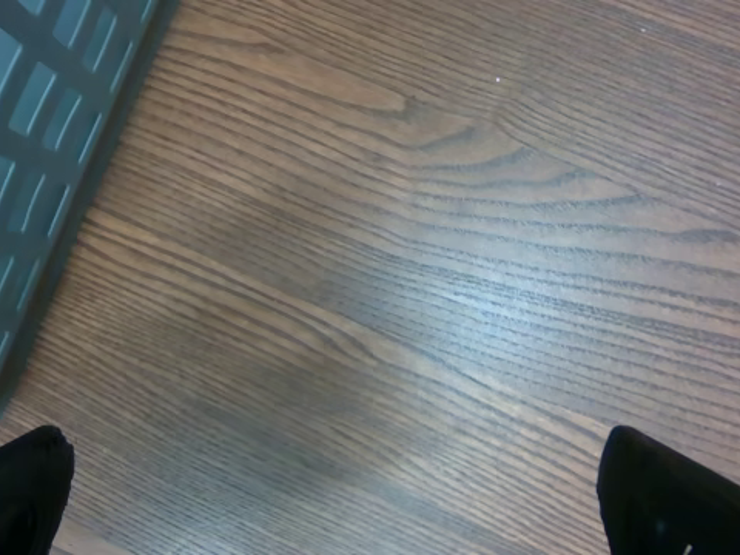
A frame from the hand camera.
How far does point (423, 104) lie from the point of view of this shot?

27.3 centimeters

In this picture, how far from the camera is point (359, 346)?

26.5 centimeters

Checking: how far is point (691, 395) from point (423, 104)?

20.6 centimeters

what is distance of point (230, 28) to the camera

27.1 centimeters

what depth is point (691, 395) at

27.1 centimeters

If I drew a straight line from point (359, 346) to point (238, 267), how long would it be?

7.7 centimeters

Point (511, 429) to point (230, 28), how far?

26.4 centimeters

